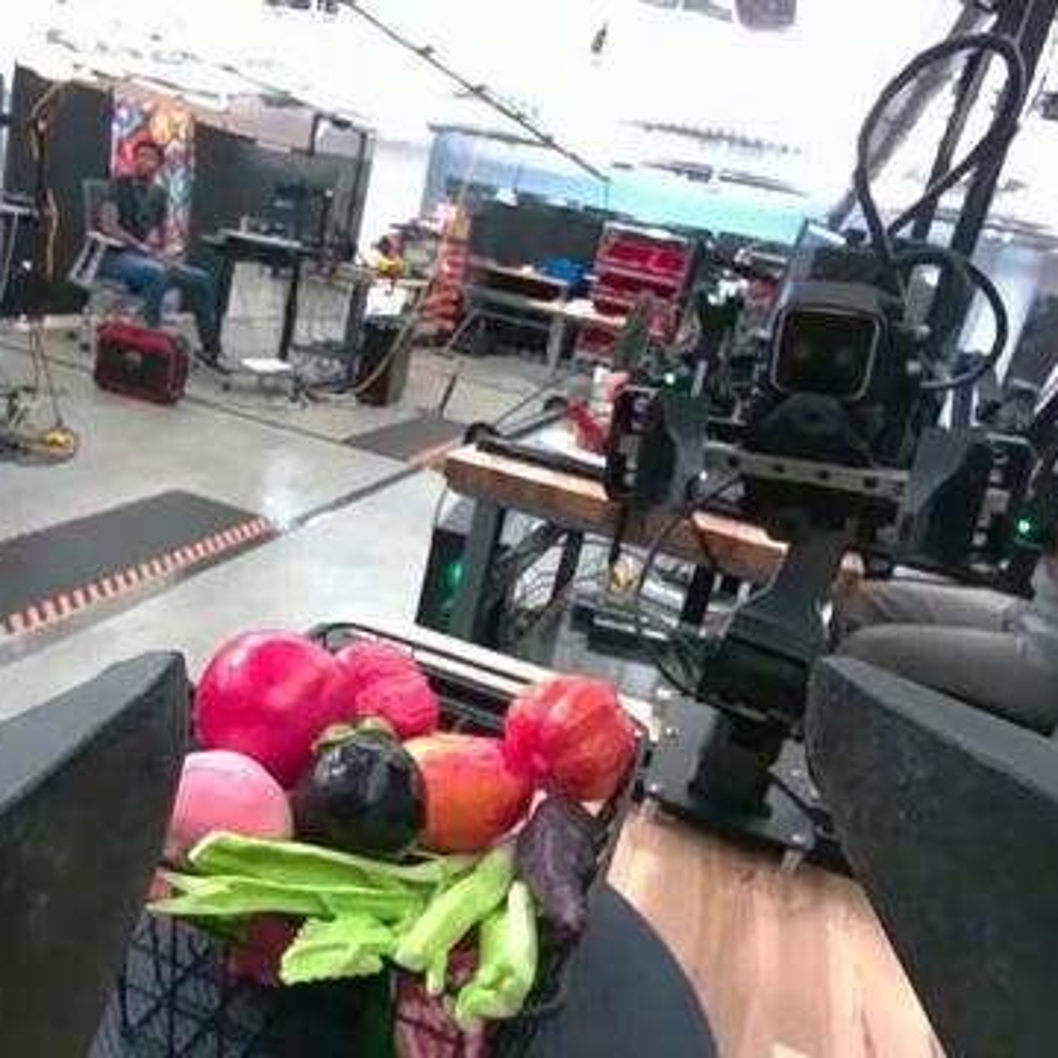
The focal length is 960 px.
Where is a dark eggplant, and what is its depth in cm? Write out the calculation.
Pixel: (357, 797)
Edge pixels: (358, 724), (358, 853)
Size in the image = 853 - 724 = 129 px
Actual size: about 5.9 cm
Depth = focal length * actual size / size in the image = 960 * 5.9 / 129 = 43.9 cm
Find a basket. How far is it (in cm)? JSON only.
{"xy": [201, 1012], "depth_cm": 46.6}
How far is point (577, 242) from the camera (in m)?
5.531
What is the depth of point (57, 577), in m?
2.983
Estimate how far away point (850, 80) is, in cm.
488.3
